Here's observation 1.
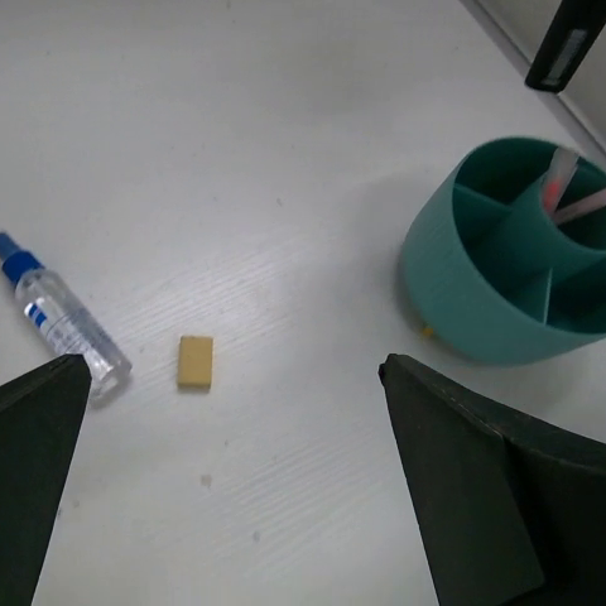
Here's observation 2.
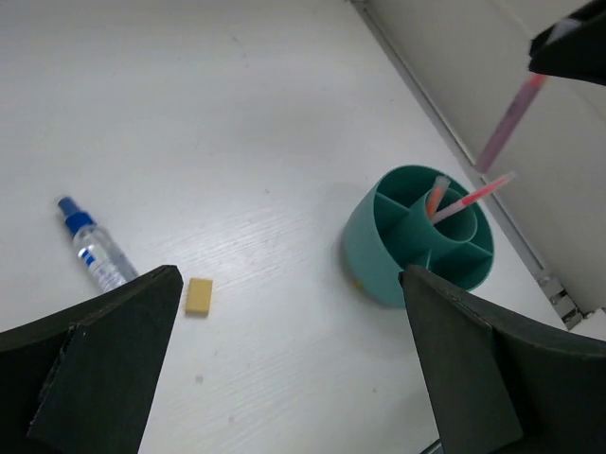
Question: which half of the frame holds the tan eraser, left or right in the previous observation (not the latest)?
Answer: Left.

